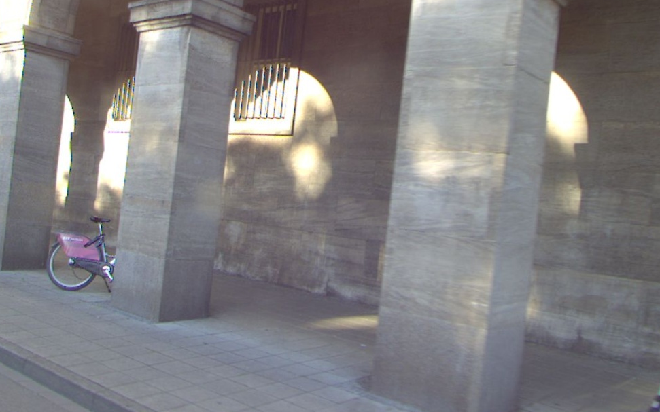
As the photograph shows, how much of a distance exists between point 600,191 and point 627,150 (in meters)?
0.51

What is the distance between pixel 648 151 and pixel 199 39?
4.97m

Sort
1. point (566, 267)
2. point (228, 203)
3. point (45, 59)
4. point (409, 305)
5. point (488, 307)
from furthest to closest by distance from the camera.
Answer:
point (228, 203), point (45, 59), point (566, 267), point (409, 305), point (488, 307)

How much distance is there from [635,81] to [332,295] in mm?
4802

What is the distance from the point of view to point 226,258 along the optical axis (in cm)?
1127

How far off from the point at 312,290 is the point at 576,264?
3.87 m

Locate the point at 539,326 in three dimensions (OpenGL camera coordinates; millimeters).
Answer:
(2439, -1366, -8009)

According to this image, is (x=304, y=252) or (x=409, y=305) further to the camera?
(x=304, y=252)

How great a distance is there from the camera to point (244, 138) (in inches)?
442

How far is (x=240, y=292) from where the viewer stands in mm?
9536

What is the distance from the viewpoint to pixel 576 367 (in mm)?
7035

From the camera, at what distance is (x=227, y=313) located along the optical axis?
25.9ft

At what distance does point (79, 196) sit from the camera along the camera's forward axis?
563 inches

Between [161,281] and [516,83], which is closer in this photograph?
[516,83]

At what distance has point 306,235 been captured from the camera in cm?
1025

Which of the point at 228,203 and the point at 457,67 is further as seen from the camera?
the point at 228,203

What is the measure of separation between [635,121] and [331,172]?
420 cm

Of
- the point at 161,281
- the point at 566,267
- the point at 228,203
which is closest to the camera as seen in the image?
the point at 161,281

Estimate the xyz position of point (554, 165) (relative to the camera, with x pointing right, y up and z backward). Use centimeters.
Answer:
(263, 45, -807)

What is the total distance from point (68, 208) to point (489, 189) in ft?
38.7

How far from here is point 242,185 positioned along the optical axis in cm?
1120

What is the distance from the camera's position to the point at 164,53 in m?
7.24

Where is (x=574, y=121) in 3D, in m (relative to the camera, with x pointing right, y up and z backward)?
(2.82, 0.95, -7.96)
